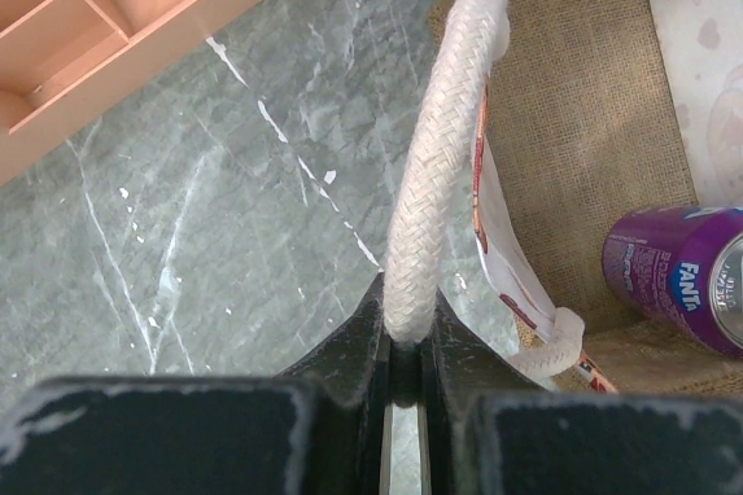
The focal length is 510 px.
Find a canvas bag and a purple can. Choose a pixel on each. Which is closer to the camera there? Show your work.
Canvas bag: pixel (584, 134), depth ≈ 30.5 cm
Purple can: pixel (735, 276), depth ≈ 19.9 cm
Comparison: 19.9 < 30.5
Closer to the camera: purple can
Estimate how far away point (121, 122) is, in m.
0.310
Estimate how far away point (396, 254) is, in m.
0.086
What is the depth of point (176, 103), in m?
0.309
